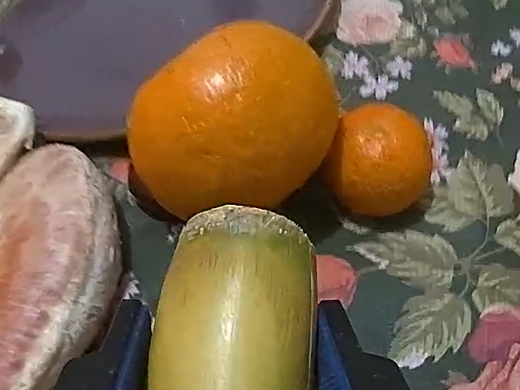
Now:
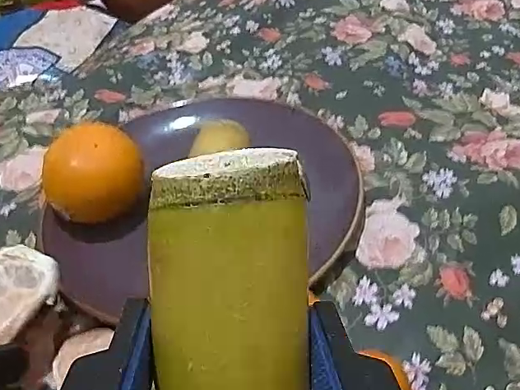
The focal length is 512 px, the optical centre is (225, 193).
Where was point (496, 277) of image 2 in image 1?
[498, 48]
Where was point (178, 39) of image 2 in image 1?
out of view
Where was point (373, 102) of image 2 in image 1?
out of view
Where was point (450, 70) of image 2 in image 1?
out of view
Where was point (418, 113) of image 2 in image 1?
out of view
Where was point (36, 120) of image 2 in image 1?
out of view
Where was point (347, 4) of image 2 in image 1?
out of view
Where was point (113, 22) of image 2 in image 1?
out of view
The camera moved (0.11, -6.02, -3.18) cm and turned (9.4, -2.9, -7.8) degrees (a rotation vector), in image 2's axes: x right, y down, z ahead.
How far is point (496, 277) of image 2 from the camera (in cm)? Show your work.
Match in image 1: (498, 48)
Lens distortion: too large to triangulate
Depth ≈ 24.2 cm
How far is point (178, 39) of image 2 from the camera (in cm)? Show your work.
Match in image 1: out of view, so can't triangulate
Depth ≈ 58.1 cm
